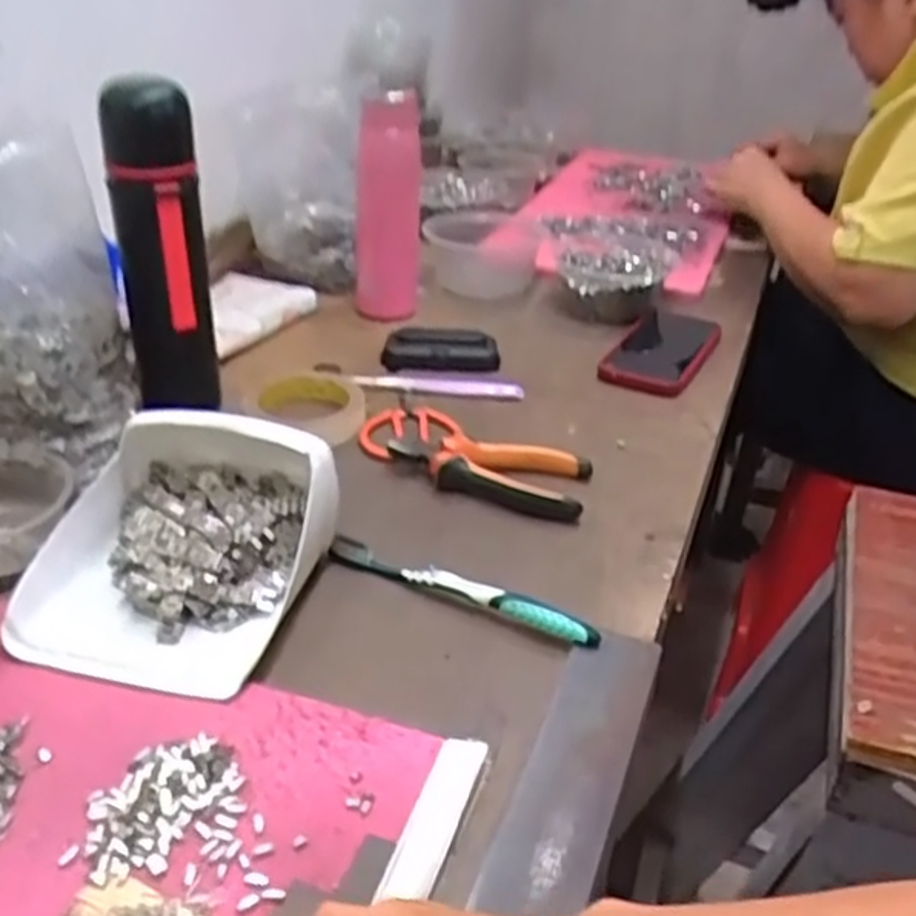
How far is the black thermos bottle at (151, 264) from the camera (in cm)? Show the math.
Edges: (140, 75), (180, 408)
Actual span parallel to the image plane ~ 25.3 cm
Apparent span = sqrt((180 - 140)**2 + (408 - 75)**2) = 335 px
Focal length ~ 950 px
Depth = focal length * actual span / apparent span = 950 * 25.3 / 335 = 71.7 cm
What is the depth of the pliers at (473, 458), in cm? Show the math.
Edges: (358, 434), (582, 508)
Actual span parallel to the image plane ~ 18.1 cm
Apparent span = sqrt((582 - 358)**2 + (508 - 434)**2) = 236 px
Depth = focal length * actual span / apparent span = 950 * 18.1 / 236 = 72.9 cm
